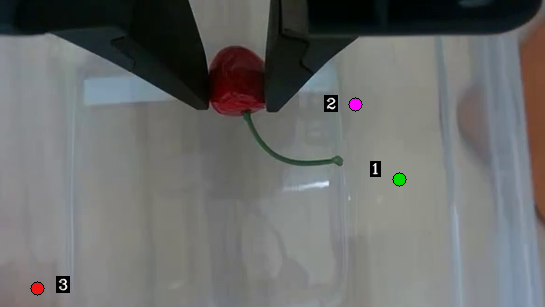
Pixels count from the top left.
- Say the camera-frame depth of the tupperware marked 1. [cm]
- 14.2 centimetres
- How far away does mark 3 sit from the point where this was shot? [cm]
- 12.9 centimetres
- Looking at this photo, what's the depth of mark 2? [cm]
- 14.2 centimetres
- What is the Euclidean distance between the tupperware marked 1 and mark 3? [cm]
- 16.8 centimetres
